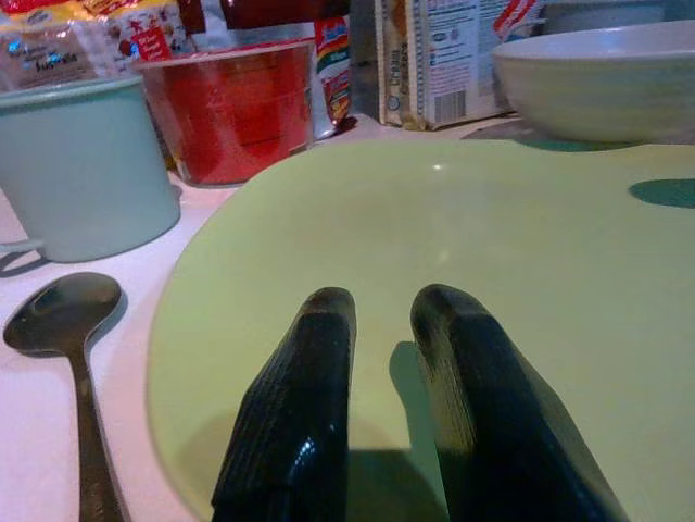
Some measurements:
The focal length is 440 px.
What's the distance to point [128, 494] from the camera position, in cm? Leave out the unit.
10.7
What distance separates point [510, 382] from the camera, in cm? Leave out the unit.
6.5
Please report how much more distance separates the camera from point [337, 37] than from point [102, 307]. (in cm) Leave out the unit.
21.2
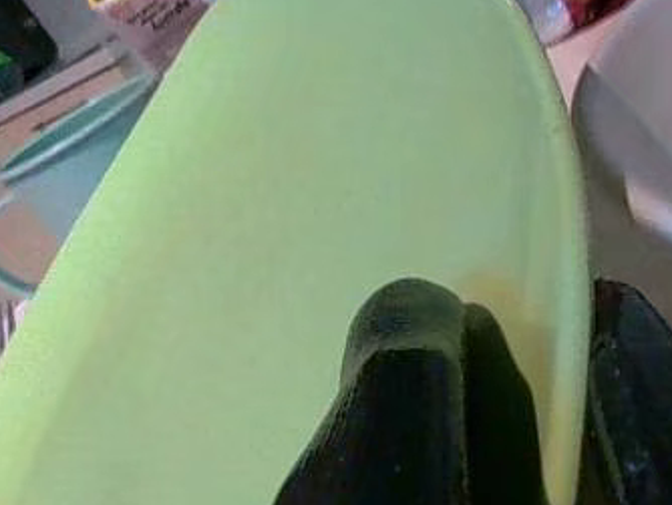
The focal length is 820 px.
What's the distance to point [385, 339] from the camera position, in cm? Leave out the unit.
7.7
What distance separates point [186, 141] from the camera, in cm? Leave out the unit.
24.1
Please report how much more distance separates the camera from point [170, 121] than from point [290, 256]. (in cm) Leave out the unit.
7.4
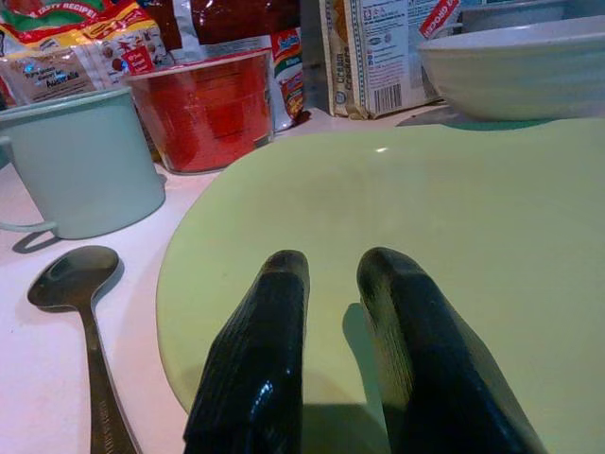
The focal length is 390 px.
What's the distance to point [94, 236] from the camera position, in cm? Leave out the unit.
25.1
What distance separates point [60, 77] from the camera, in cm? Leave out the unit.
33.4
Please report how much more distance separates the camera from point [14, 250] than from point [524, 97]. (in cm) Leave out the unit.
3.7
